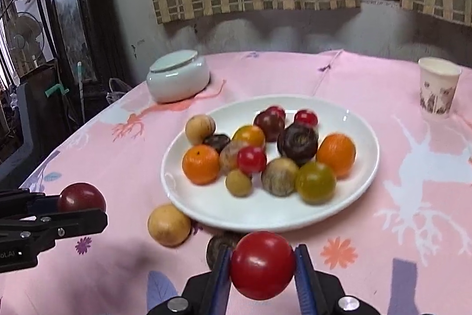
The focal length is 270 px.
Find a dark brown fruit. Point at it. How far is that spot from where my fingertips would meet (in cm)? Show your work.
Where the fingertips would meet: pixel (266, 259), depth ≈ 12.9 cm
Dark brown fruit: pixel (298, 143), depth ≈ 28.2 cm
Forward = object depth − fingertip depth = 28.2 − 12.9 = 15.3 cm
Right of the fingertips ≈ 3.5 cm
Down from the fingertips ≈ -8.1 cm
Straight-line distance = √(forward² + right² + down²) = √(15.3² + 3.5² + (-8.1)²) = 17.7 cm
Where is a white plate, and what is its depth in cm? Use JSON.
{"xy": [210, 204], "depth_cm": 28.8}
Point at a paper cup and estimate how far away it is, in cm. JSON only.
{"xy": [439, 73], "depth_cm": 30.4}
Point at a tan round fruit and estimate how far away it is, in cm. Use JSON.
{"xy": [169, 226], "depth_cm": 24.6}
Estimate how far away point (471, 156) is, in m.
0.278
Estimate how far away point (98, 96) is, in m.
1.319
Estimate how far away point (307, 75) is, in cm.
50.2
